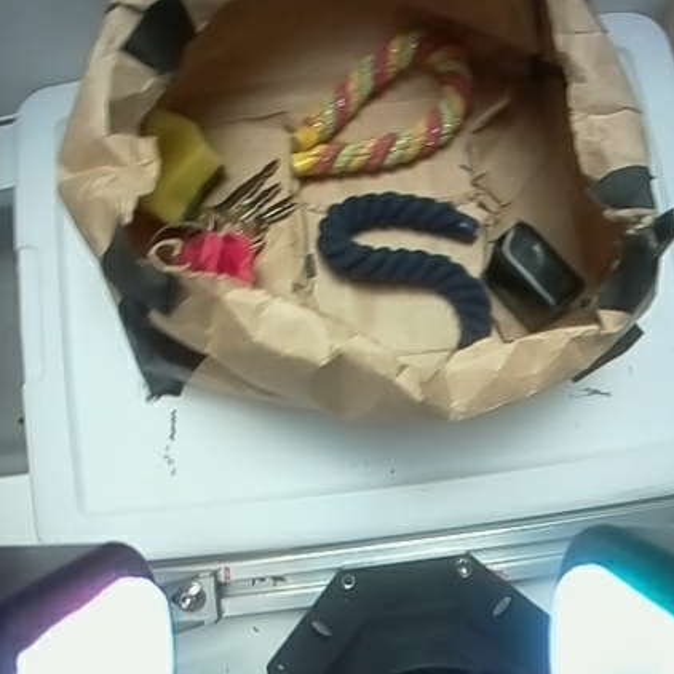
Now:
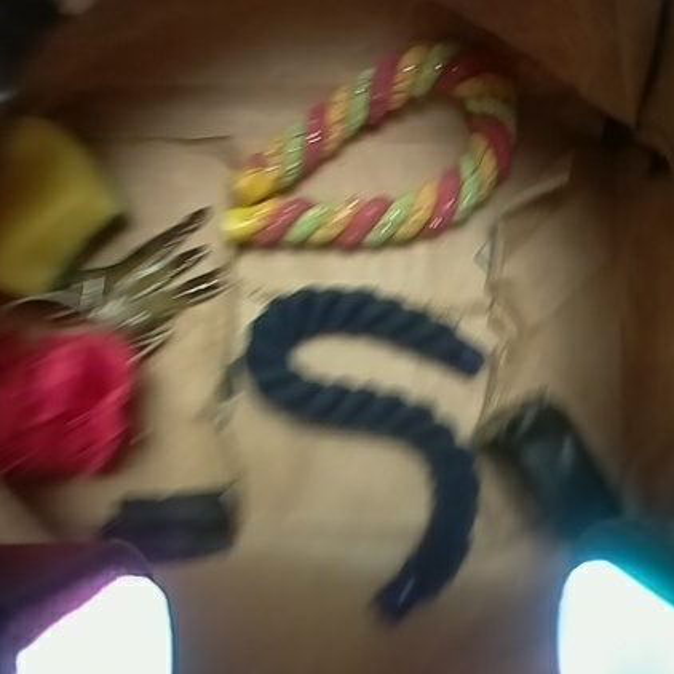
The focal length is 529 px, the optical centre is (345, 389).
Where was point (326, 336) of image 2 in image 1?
[368, 228]
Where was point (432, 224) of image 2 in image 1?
[427, 145]
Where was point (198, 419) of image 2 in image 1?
[294, 290]
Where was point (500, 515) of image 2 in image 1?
[509, 326]
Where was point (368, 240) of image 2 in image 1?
[386, 162]
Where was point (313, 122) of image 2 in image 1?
[339, 93]
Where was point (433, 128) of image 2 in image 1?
[417, 89]
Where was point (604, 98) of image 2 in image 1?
[517, 37]
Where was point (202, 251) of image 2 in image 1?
[277, 186]
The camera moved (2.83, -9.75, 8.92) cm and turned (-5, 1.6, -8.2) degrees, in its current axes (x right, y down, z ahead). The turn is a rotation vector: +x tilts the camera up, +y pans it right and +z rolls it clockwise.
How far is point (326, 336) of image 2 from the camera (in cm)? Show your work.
In image 1: (368, 228)
Lens distortion: small
With the camera's turn undone = (368, 228) rotated by (5, -1.6, 8.2) degrees = (380, 181)
Disparity in y = 181 − 336 = -155 px
Pixels from centre = 181 − 389 = -208 px
Depth = (focal length × move down − pixels from centre × move ahead) ÷ disparity = (529 × (-9.75) − (-208) × 8.92) ÷ (-155) = (-5157.75 − (-1855.36)) ÷ (-155) = -3302.39 ÷ (-155) = 21.3 cm
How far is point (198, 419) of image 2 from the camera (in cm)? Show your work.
In image 1: (294, 290)
Lens distortion: small
With the camera's turn undone = (294, 290) rotated by (5, -1.6, 8.2) degrees = (296, 234)
Disparity in y = 234 − 419 = -185 px
Pixels from centre = 234 − 389 = -155 px
Depth = (focal length × move down − pixels from centre × move ahead) ÷ disparity = (529 × (-9.75) − (-155) × 8.92) ÷ (-185) = (-5157.75 − (-1382.6)) ÷ (-185) = -3775.15 ÷ (-185) = 20.4 cm
